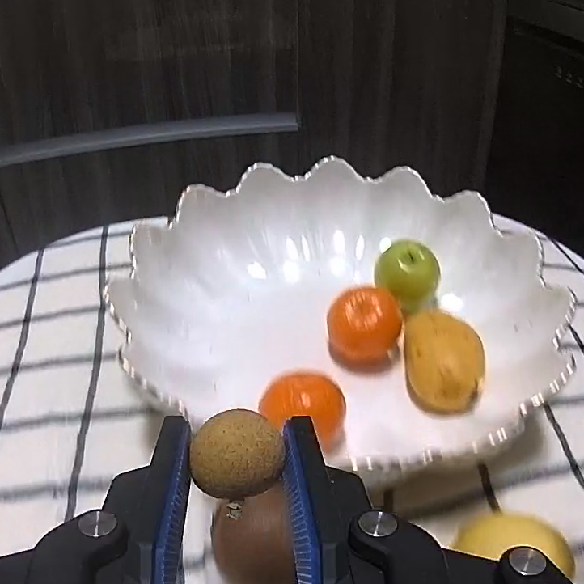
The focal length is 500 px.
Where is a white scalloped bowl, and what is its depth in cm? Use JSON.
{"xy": [222, 304], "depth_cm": 35.8}
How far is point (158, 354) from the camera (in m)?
0.284
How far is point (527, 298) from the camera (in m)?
0.290
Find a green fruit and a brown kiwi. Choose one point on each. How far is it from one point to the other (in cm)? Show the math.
Green fruit: pixel (405, 271), depth ≈ 31.8 cm
Brown kiwi: pixel (252, 545), depth ≈ 18.6 cm
Offset in the image plane ≈ 16.1 cm
Depth offset = 31.8 - 18.6 = 13.2 cm
Total distance = √(offset in the image plane² + depth offset²) = √(16.1² + 13.2²) = 20.8 cm
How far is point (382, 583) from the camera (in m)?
0.065
